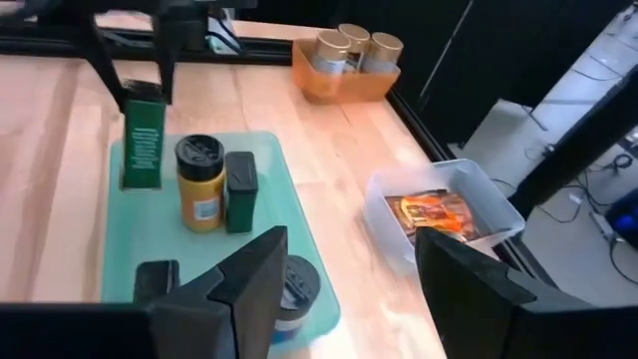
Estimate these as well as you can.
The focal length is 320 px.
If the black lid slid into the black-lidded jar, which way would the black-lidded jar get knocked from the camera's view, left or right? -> Right
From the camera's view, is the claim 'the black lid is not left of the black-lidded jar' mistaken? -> Yes
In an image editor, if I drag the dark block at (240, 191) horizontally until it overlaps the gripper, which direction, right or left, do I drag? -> Right
